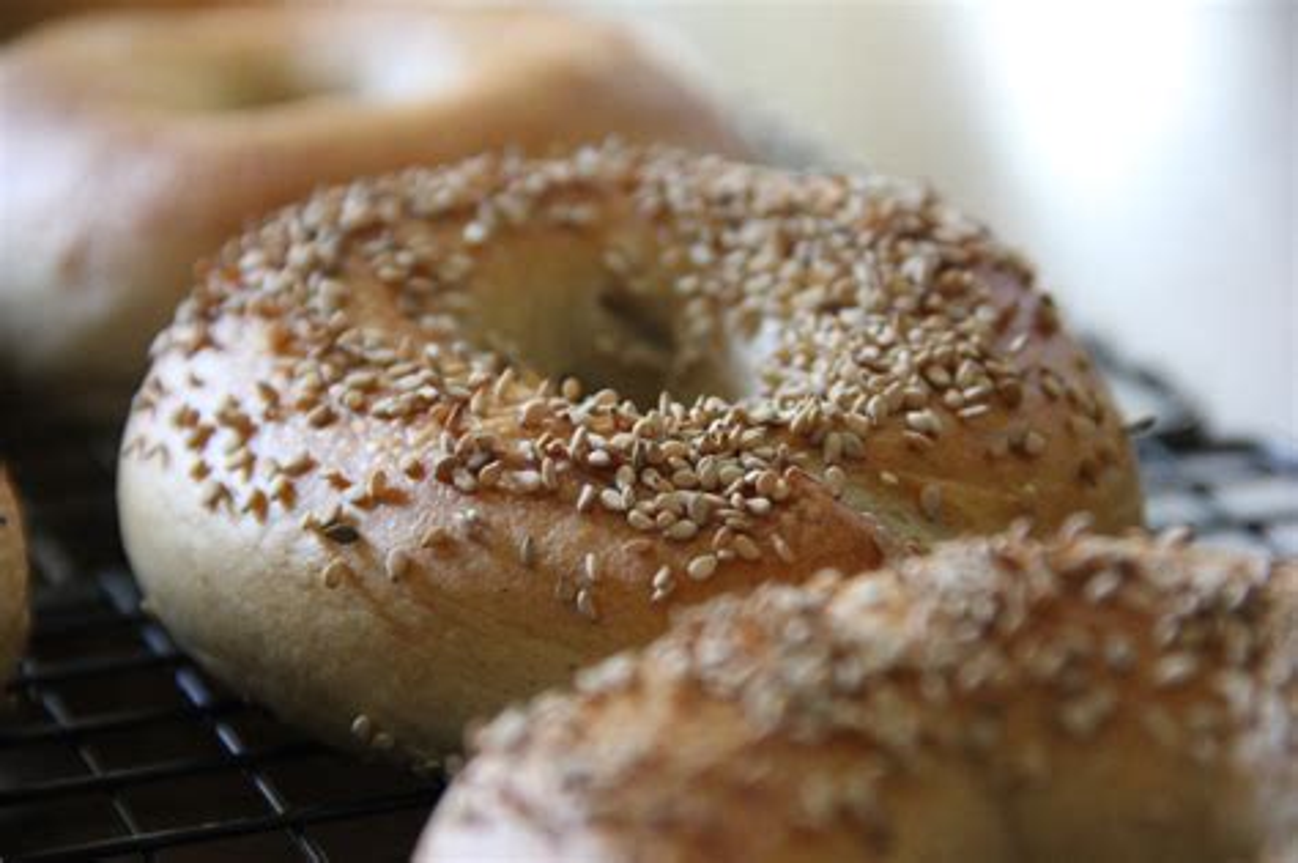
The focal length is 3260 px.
[request] What would the sesame seed bagel near (581, 417) measure tip to tip? Use inches. No need to be exact.
[reply] Around 4 inches long.
[request] camera to the sesame seed bagel near (581, 417) distance pls
Use inches. No need to be exact.
[reply] 13 inches, roughly.
